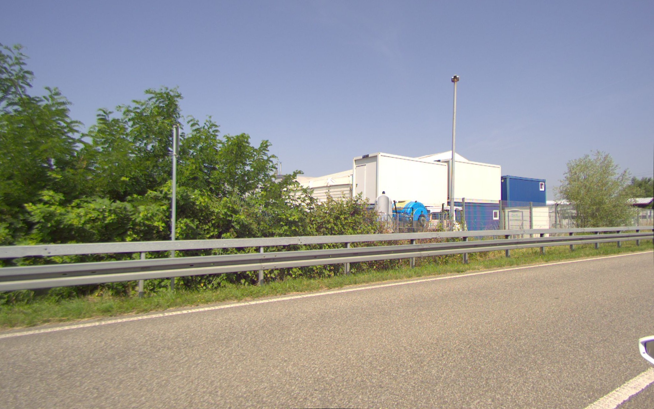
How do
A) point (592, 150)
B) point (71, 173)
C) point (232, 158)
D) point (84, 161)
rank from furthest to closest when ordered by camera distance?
point (592, 150) → point (232, 158) → point (84, 161) → point (71, 173)

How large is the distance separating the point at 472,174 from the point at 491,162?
264 cm

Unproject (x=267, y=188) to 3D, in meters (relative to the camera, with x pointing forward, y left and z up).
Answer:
(9.12, 1.69, 0.49)

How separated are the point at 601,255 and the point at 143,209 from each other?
43.4 feet

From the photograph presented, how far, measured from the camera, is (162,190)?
8126 mm

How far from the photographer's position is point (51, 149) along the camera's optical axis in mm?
6297

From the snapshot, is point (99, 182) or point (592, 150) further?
point (592, 150)

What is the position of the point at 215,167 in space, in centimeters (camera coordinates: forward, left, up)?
(965, 327, 108)

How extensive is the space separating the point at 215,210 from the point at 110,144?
11.3 ft

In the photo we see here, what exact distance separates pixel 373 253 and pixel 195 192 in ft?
13.2

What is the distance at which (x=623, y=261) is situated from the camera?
9604mm

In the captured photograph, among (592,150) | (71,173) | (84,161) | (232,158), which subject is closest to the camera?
(71,173)

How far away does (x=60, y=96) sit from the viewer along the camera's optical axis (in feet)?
21.2

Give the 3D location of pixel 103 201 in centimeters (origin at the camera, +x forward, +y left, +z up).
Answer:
(638, 431, 10)

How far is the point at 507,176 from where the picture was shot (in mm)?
26910

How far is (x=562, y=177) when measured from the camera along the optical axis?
2022 centimetres

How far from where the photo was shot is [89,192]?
706cm

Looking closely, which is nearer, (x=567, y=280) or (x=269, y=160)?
(x=567, y=280)

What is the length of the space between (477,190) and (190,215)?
21.8m

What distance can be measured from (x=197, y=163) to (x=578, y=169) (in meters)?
19.6

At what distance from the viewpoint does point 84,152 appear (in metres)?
7.09

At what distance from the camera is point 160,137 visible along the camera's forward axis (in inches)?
302

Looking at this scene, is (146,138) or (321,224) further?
(321,224)
